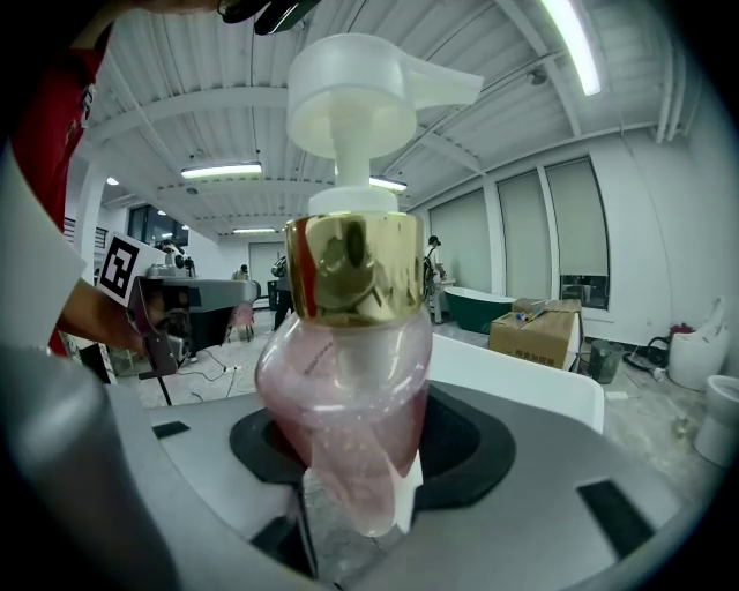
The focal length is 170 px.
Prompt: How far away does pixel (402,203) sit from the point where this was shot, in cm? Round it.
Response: 410 cm

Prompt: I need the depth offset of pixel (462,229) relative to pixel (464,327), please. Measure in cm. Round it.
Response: 72 cm

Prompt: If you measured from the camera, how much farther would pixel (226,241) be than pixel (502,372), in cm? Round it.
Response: 410 cm

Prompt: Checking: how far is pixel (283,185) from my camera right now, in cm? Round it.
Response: 293 cm

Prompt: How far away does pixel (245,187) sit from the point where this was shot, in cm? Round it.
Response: 268 cm

